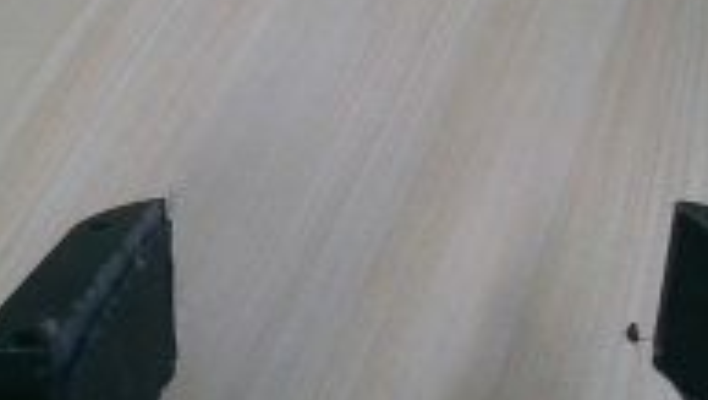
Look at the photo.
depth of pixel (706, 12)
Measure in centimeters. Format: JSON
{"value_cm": 19.0}
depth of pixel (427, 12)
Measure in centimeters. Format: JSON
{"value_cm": 19.4}
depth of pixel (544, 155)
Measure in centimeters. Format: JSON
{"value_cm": 17.2}
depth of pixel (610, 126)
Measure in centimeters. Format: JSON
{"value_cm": 17.5}
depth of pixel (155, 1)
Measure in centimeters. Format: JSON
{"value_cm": 19.9}
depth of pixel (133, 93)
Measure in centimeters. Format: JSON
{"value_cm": 18.5}
